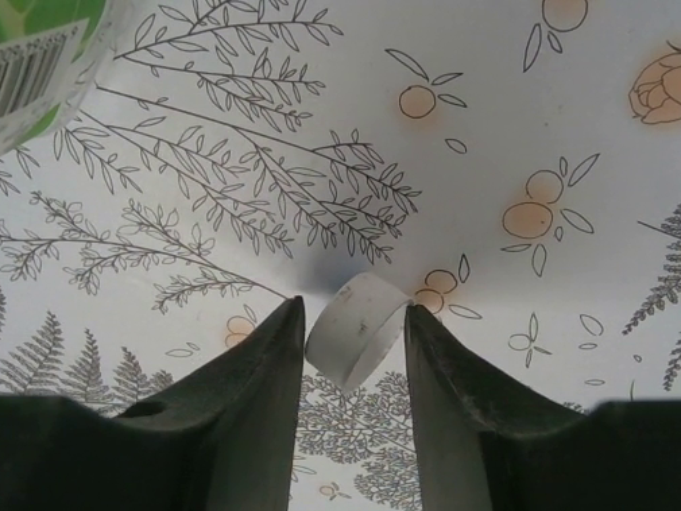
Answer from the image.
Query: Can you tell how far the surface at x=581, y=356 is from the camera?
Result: 15.9 centimeters
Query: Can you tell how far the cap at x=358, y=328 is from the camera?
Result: 13.9 centimeters
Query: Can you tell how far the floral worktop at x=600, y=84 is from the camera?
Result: 11.7 centimeters
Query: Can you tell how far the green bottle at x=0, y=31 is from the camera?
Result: 7.4 centimeters
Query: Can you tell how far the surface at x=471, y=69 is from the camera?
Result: 11.9 centimeters
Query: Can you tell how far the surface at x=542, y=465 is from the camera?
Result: 4.4 centimeters
